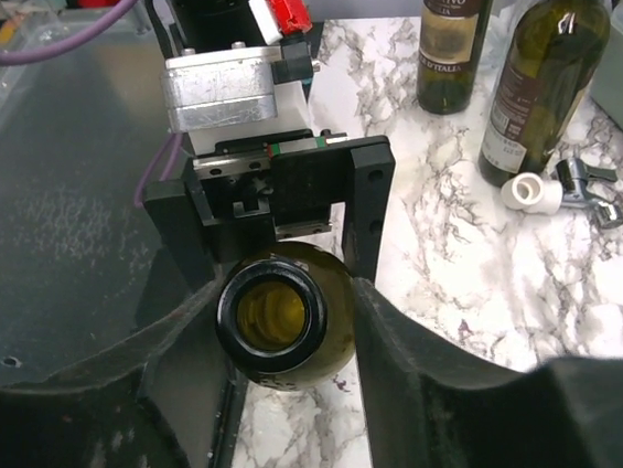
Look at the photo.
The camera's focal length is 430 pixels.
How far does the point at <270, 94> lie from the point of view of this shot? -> Approximately 16.0 cm
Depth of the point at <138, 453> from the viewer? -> Approximately 7.2 cm
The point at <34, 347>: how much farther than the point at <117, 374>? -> Approximately 41.5 cm
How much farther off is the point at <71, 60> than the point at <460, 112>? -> Approximately 19.1 cm
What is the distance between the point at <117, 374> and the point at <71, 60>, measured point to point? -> Approximately 87.7 cm
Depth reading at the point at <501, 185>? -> Approximately 50.5 cm
